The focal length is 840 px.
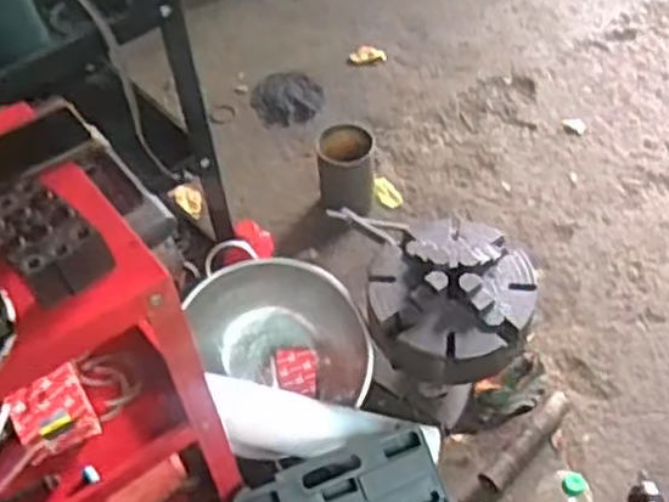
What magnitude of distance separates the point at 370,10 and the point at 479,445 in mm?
1418

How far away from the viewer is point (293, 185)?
2076 mm

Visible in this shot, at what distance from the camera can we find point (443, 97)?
2242mm

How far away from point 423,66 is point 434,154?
0.34 metres

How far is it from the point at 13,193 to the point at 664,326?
1.34 m

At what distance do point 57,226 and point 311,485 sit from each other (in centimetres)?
68.2

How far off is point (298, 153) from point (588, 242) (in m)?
0.73

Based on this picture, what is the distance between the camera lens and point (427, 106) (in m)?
2.22

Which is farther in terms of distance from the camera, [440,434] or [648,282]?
[648,282]

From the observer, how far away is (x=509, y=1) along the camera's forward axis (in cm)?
255.1

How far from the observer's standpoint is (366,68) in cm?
231.8

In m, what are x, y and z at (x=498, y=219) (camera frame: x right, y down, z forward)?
(0.389, -0.075, 1.978)

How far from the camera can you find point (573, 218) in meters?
1.97

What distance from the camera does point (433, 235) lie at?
1591 millimetres

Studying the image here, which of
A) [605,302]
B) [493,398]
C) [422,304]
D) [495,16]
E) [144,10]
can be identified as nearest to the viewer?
[144,10]

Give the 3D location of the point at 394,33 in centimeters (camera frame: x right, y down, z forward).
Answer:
(17.6, -61.5, 243.3)

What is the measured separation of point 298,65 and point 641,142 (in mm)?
930

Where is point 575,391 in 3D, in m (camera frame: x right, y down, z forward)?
(0.485, 0.283, 1.639)

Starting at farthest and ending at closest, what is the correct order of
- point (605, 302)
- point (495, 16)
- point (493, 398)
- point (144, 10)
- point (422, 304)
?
point (495, 16), point (605, 302), point (493, 398), point (422, 304), point (144, 10)

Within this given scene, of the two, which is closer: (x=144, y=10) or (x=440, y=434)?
(x=144, y=10)

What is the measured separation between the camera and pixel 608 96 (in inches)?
87.86

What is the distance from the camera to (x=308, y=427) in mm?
1481
